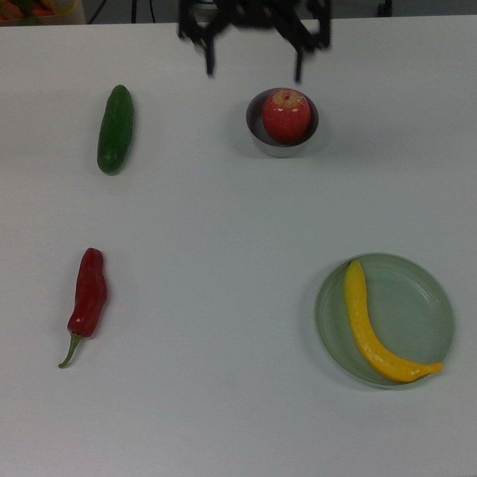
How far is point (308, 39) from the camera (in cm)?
59.0
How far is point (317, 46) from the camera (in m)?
0.59
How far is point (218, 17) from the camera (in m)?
0.57
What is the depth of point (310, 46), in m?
0.59
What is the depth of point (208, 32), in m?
0.59
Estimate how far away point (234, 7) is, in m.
0.56
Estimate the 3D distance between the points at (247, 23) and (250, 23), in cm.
0.3
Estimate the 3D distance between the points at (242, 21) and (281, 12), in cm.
4.0
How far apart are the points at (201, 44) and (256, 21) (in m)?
0.06
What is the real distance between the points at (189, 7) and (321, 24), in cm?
12.6
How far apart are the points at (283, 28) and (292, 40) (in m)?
0.02
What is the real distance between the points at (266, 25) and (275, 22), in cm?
1.3
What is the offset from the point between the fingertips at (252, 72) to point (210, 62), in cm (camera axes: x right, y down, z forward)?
-4.4, -0.7, -1.3
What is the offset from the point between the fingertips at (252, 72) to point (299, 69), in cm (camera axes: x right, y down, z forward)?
4.9, 0.2, -1.8
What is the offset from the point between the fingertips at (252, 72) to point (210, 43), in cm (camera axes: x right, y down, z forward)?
-4.3, -2.2, -3.0
